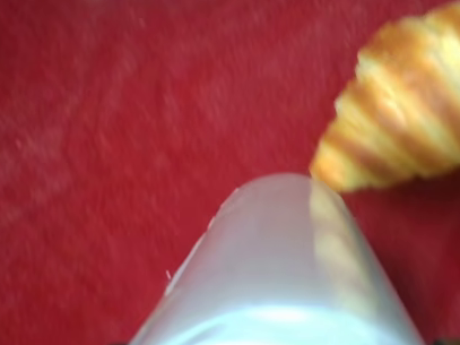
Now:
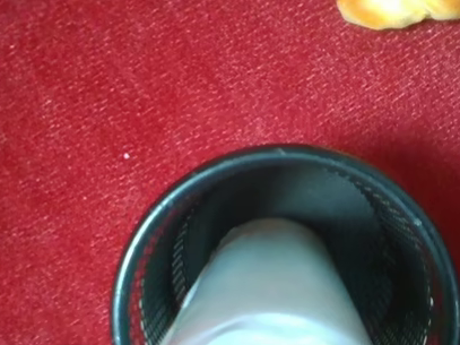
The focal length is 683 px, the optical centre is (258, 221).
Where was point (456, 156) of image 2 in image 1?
[393, 269]
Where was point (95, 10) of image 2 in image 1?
[144, 178]
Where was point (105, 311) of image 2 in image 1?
out of view
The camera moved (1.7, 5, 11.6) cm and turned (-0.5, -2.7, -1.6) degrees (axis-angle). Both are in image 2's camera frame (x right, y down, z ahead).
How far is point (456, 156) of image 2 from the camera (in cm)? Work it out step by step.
Match in image 1: (393, 269)
Lens distortion: small
Corrected for the turn = (393, 269) rotated by (0.5, 2.7, 1.6) degrees = (425, 268)
Parallax in y = 268 - 156 = 112 px
Pixels from centre = 268 - 221 = 47 px
Depth = (focal length * move down - pixels from centre * move ahead) / parallax = (683 * 5 - 47 * 11.6) / 112 = (3415 - 545.2) / 112 = 2869.8 / 112 = 25.6 cm
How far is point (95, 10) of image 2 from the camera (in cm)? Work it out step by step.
Match in image 1: (144, 178)
Lens distortion: small
Corrected for the turn = (144, 178) rotated by (0.5, 2.7, 1.6) degrees = (178, 170)
Parallax in y = 170 - 10 = 160 px
Pixels from centre = 170 - 221 = -51 px
Depth = (focal length * move down - pixels from centre * move ahead) / parallax = (683 * 5 - (-51) * 11.6) / 160 = (3415 - (-591.6)) / 160 = 4006.6 / 160 = 25.0 cm
